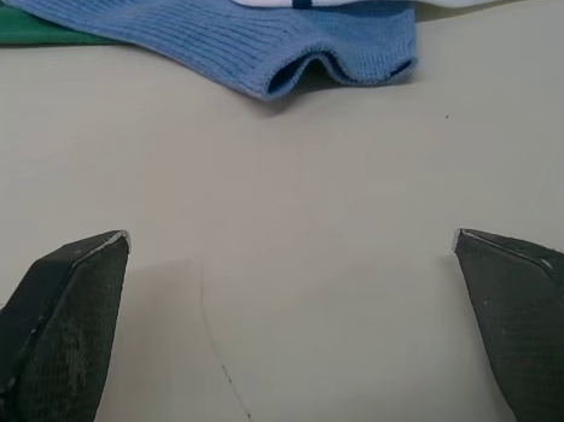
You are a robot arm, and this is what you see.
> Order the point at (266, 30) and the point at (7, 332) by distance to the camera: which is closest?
point at (7, 332)
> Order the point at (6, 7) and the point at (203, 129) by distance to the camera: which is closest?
point at (203, 129)
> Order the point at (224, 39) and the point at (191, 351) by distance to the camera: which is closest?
point at (191, 351)
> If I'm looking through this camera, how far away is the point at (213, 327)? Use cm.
10.4
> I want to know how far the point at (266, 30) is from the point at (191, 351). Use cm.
12.6
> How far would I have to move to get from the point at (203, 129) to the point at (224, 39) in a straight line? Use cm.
4.7
